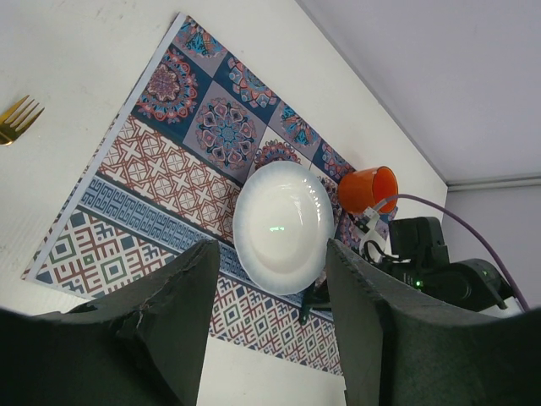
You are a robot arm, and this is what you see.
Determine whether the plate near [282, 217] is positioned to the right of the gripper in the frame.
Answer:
yes
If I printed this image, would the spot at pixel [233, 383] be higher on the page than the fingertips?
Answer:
no
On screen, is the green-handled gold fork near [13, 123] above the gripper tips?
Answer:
yes
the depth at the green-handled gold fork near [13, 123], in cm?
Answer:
34.0
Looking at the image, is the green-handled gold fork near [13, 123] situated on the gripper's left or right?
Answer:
left
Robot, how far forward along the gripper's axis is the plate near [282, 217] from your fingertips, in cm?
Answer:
25.8
